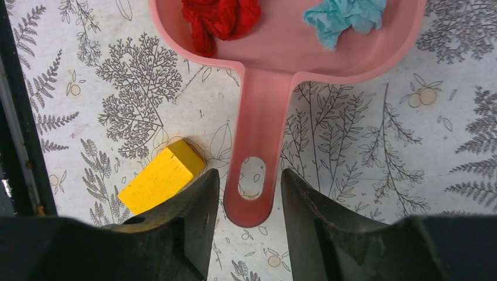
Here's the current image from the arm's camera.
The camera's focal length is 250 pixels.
Prompt: When a scanner sweeps this picture from top to bottom, does it reach the pink dustpan later than the yellow brick near column 176, row 165?
A. yes B. no
Response: B

Prompt: To tow the yellow brick near column 176, row 165 farther from the pink dustpan, which way should the robot drag it, left or right?
A. right B. left
Response: B

Prompt: After a horizontal flip of the image, would the pink dustpan sit on the right side of the yellow brick near column 176, row 165?
A. no B. yes
Response: A

Prompt: When handing tools across in bottom-to-top image order, which of the pink dustpan or the yellow brick near column 176, row 165 passes over last?
A. the yellow brick B. the pink dustpan
Response: B

